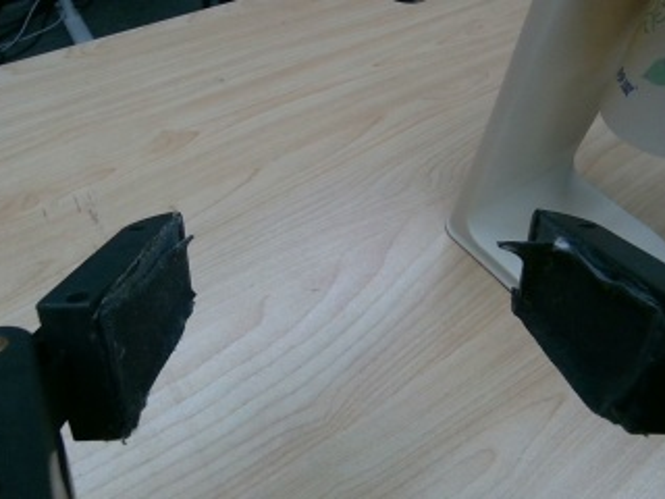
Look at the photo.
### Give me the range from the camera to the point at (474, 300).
263 mm

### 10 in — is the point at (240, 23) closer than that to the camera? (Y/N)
N

